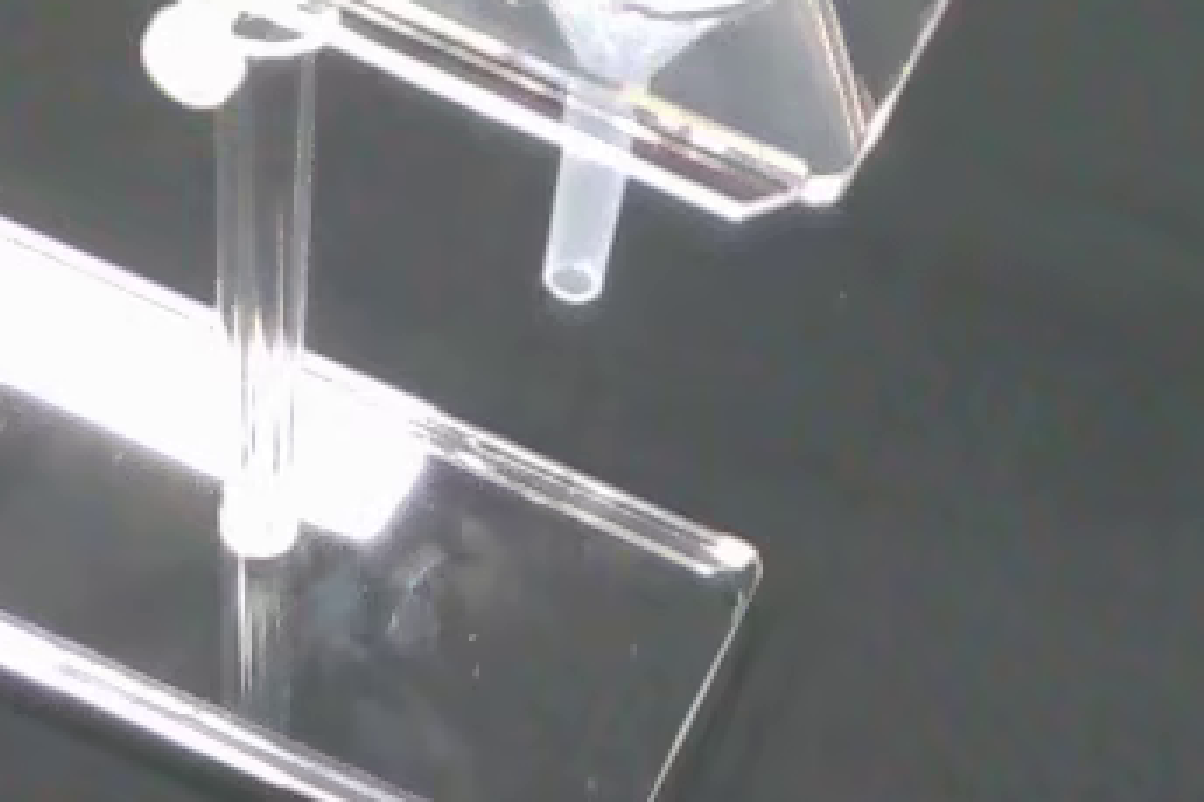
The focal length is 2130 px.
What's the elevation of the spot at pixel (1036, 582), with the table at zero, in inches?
Its height is 0.0 inches.
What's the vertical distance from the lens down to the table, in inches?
It's 14.9 inches up.
